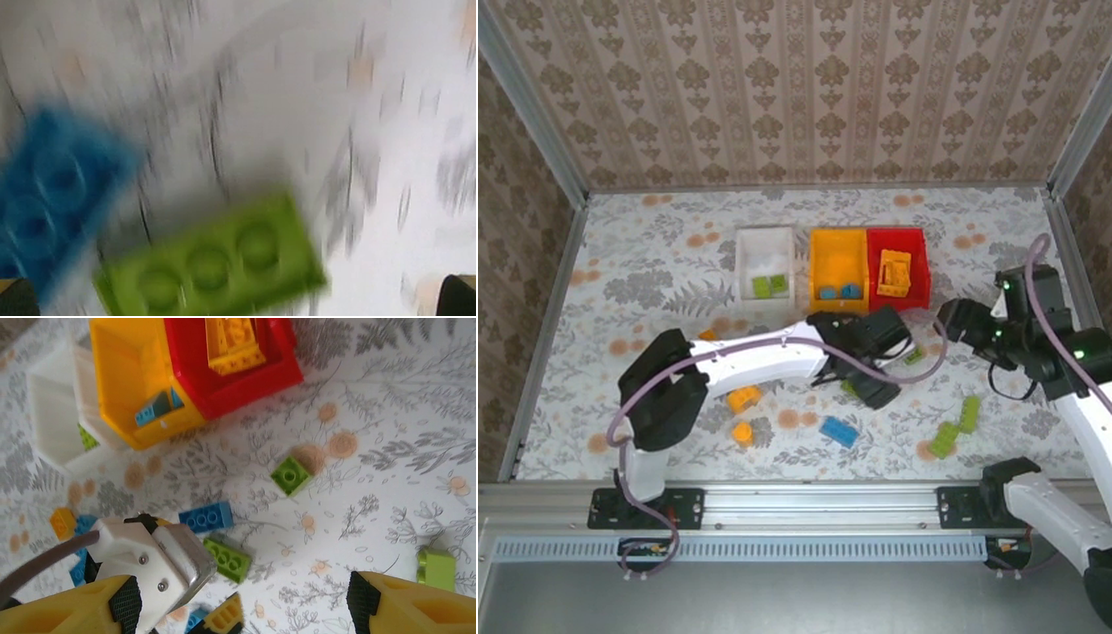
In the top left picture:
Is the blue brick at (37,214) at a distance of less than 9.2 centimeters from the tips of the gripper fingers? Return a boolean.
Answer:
True
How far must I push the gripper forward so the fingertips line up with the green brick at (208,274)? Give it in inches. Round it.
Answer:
Approx. 2 inches.
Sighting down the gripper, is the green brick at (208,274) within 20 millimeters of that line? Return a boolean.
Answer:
False
